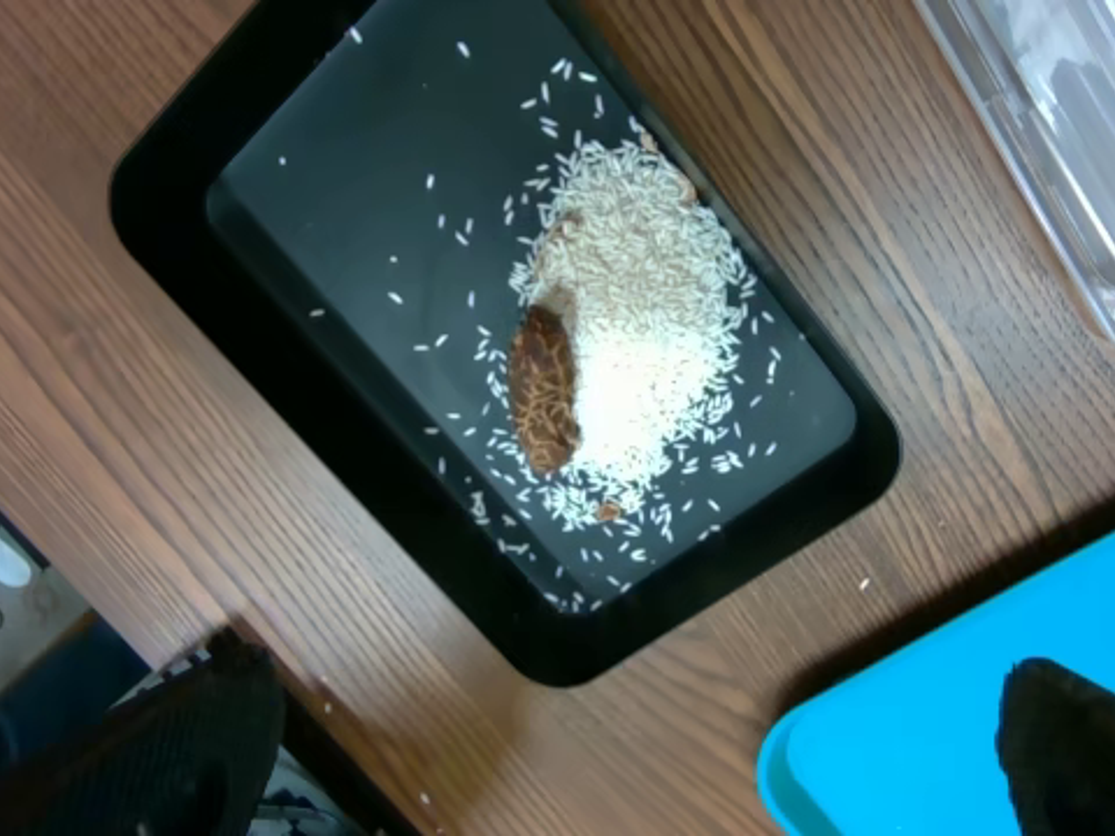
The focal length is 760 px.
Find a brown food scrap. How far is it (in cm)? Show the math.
Position in the image: (540, 358)
Endpoints: (536, 305), (549, 472)
Apparent span = √((549 − 536)² + (472 − 305)²) = 168 px
Actual span ≈ 6.7 cm
Depth = focal length × actual span ÷ apparent span = 760 × 6.7 ÷ 168 = 30.3 cm
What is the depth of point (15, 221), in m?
0.322
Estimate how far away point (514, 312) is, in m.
0.305
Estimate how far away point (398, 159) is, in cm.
29.3
